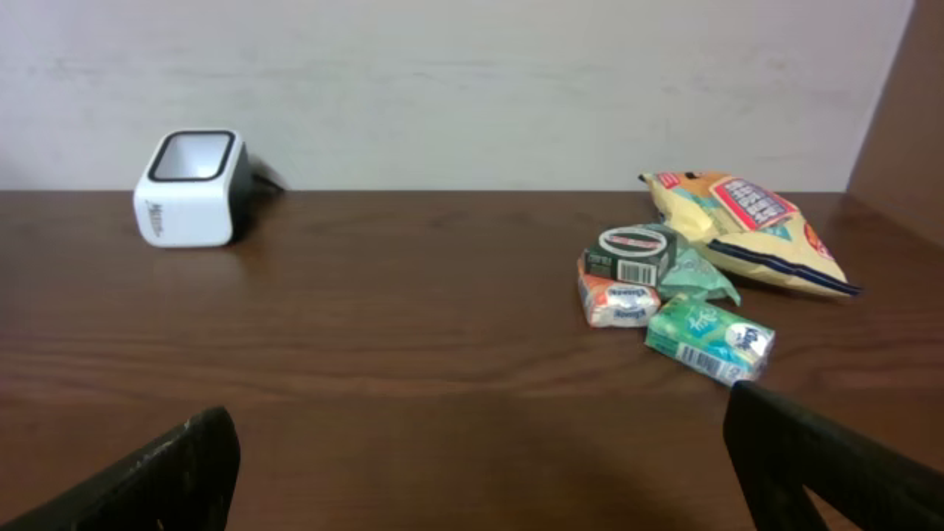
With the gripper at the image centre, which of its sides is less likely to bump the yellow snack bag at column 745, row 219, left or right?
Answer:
left
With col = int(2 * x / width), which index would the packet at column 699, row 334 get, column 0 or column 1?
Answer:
column 1
